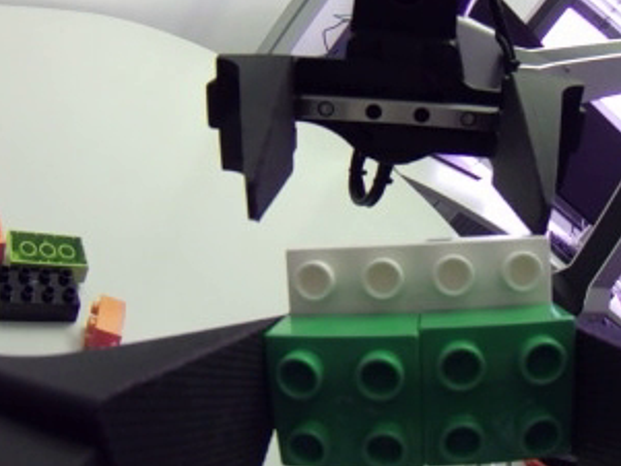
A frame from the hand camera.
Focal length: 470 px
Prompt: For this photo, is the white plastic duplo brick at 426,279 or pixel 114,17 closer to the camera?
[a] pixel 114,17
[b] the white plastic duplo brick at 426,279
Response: [b]

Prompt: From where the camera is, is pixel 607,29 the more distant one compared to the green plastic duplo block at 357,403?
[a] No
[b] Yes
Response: [b]

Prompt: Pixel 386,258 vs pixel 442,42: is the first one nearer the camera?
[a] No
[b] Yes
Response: [b]

